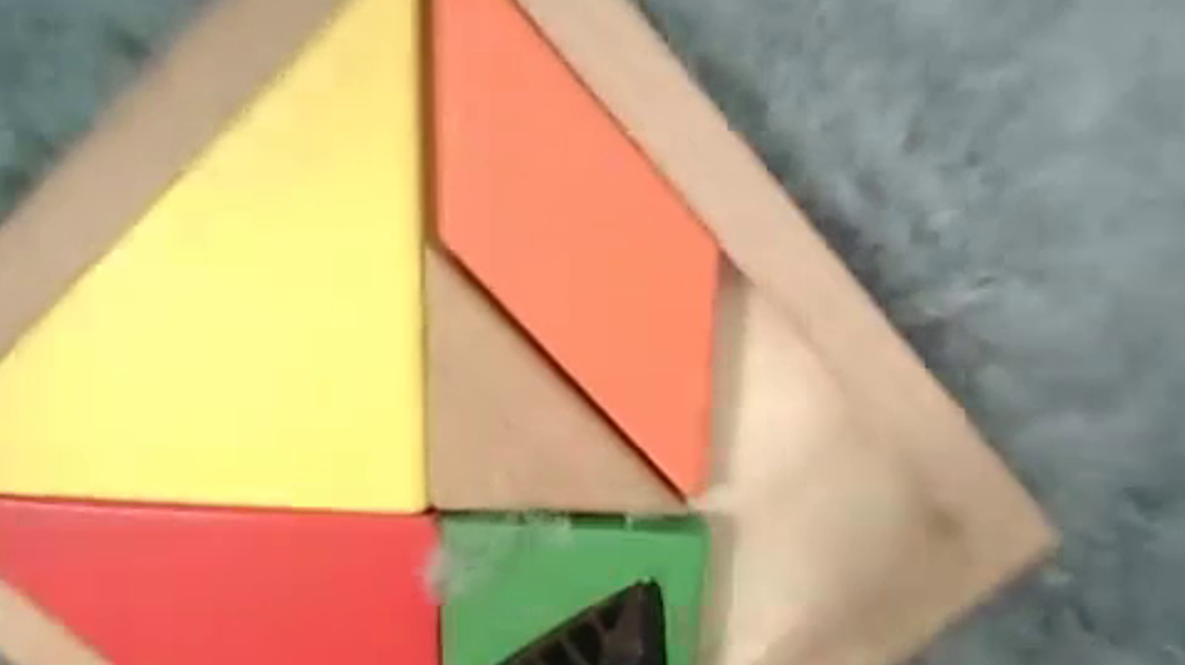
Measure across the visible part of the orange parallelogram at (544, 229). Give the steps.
Real size ~ 2.9 cm
Opposite edges: (478, 286), (637, 149)
Size in the image = sqrt((637 - 478)**2 + (286 - 149)**2) = 210 px
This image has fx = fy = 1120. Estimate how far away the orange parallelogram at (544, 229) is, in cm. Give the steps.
Distance = focal length * real size / size in the image = 1120 * 2.9 / 210 = 15.5 cm
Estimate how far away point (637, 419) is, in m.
0.16
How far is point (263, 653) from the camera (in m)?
0.17
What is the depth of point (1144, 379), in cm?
17.2
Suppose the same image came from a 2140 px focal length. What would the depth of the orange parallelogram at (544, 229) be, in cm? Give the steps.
Distance = focal length * real size / size in the image = 2140 * 2.9 / 210 = 29.6 cm
